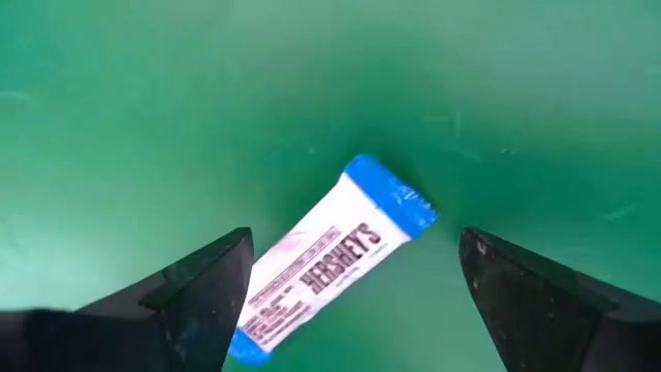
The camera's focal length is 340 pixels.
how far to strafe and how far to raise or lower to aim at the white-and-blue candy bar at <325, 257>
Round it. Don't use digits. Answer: One centimetre to the left, zero centimetres down.
